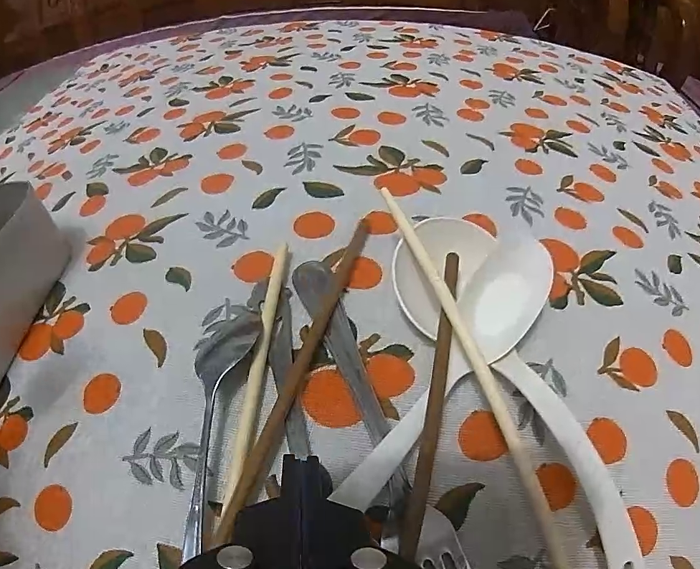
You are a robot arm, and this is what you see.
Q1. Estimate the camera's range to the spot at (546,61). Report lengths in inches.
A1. 16.8

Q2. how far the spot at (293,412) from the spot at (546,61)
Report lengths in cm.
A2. 47.8

